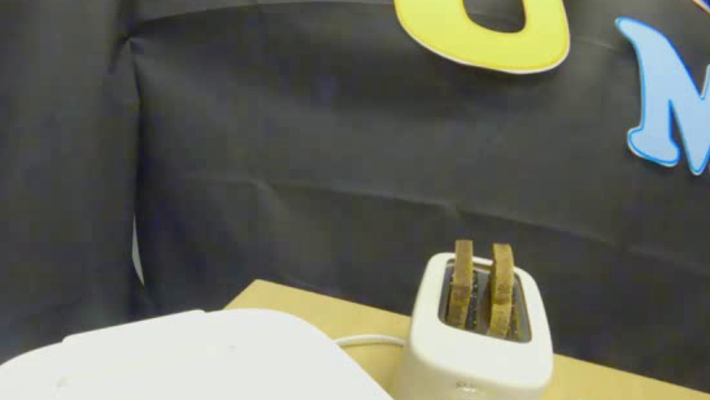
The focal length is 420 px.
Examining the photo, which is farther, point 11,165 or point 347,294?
point 347,294

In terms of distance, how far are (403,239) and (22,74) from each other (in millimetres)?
745

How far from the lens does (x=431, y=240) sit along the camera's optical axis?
2.373 ft

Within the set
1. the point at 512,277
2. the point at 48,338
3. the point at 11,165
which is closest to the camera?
the point at 512,277

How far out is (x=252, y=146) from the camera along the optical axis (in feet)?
2.458

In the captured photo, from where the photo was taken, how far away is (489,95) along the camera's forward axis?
65.0cm

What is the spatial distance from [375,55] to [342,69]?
0.066m

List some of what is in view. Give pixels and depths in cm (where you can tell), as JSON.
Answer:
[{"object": "white toaster", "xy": [477, 352], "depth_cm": 32.5}, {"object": "bench", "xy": [654, 398]}]

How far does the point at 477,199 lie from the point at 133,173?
0.659 m

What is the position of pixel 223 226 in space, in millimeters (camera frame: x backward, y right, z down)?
(-803, -263, 58)

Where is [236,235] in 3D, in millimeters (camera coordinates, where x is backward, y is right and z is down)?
(-802, -236, 80)

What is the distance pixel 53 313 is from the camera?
0.608m

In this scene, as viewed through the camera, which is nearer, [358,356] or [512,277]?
[512,277]

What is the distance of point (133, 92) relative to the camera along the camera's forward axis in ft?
2.426

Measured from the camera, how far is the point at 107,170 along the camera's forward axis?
0.702m

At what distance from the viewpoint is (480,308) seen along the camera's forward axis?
40.6 centimetres

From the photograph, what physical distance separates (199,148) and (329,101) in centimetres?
27.9

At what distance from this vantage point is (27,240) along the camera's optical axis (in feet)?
1.833
